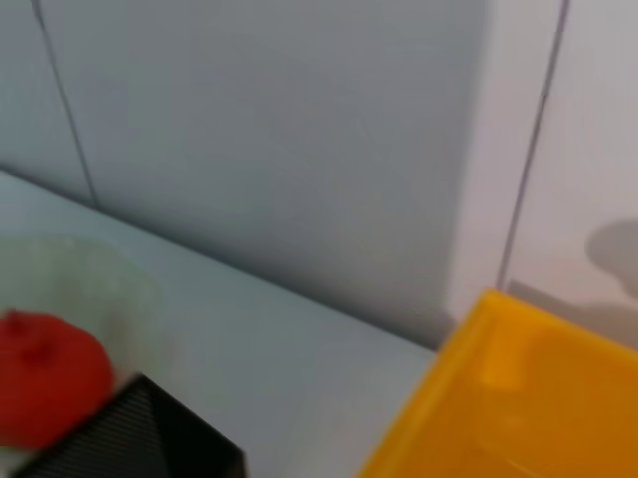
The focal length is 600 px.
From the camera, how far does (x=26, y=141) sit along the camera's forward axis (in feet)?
2.01

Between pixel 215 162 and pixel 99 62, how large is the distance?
124mm

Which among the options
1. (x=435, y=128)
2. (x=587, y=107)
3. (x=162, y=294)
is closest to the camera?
(x=587, y=107)

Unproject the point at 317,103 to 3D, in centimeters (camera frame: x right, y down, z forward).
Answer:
(-0.6, -9.2, 40.6)

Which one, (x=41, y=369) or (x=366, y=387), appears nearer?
(x=41, y=369)

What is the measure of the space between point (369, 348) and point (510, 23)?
0.814 ft

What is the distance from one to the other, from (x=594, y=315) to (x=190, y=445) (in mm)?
258

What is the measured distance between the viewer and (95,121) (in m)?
0.54

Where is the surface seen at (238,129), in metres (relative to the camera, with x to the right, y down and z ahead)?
(-0.066, -0.084, 0.459)

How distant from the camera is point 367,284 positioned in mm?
477

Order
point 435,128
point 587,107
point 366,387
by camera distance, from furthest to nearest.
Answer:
point 366,387, point 435,128, point 587,107

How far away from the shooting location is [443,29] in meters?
0.33

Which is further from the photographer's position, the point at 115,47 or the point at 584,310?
the point at 115,47

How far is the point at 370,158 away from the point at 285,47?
0.299 feet

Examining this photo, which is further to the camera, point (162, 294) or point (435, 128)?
point (162, 294)

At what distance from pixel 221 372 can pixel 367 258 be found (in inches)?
5.38

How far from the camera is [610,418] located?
33.3cm

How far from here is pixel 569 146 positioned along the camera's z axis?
332 mm

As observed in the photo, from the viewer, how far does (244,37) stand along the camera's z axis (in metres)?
0.41

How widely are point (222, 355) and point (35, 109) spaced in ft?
1.02

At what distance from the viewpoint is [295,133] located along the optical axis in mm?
431

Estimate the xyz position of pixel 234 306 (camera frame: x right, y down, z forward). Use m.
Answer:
(-0.074, 0.053, 0.488)

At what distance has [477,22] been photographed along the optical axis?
0.32 metres
